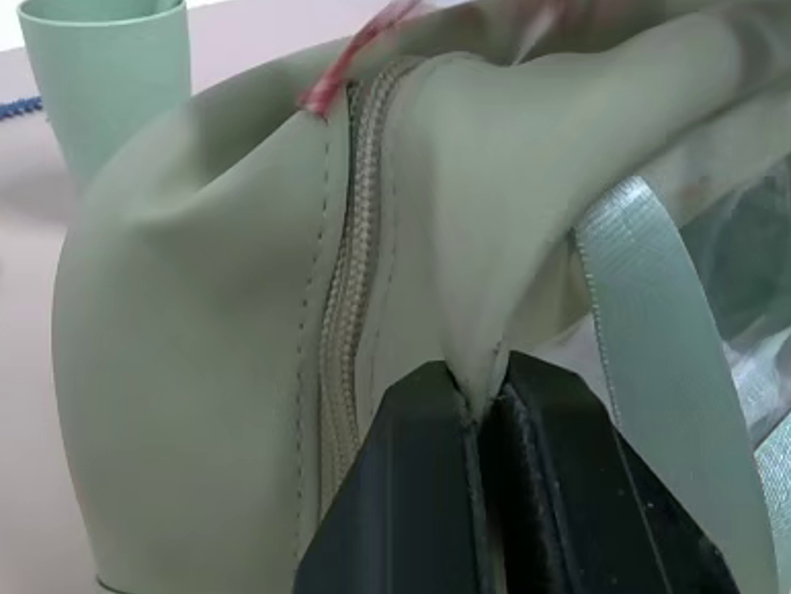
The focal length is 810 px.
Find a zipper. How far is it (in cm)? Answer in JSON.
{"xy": [369, 99], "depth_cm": 11.4}
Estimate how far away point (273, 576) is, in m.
0.131
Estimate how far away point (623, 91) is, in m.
0.110
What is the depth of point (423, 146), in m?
0.109
